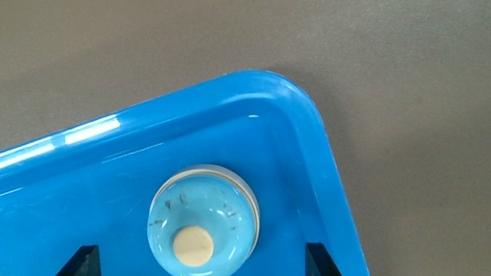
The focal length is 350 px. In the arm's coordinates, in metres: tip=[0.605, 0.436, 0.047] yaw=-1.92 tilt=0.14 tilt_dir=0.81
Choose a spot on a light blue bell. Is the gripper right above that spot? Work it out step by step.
Light blue bell: at (203, 224)
Spot straight below the gripper: (204, 246)
Offset right in the image ≈ -0.001 m
Offset up in the image ≈ 0.009 m
Image right, in the arm's axes = (cos(yaw), sin(yaw)) = (cos(-1.92), sin(-1.92)) = (-0.342, -0.940)
Image up, in the arm's axes = (-sin(yaw), cos(yaw)) = (0.940, -0.342)
Move = offset right × image right + offset up × image up = -0.001 × (-0.342, -0.940) + 0.009 × (0.940, -0.342) = (0.009, -0.002) m
New position = tip + move = (0.605, 0.436) + (0.009, -0.002) = (0.614, 0.434) m
Distance to move = √(0.009² + (-0.002)²) = 0.009 m
Lined up (within 0.02 m)? 0.009 < 0.02, so yes
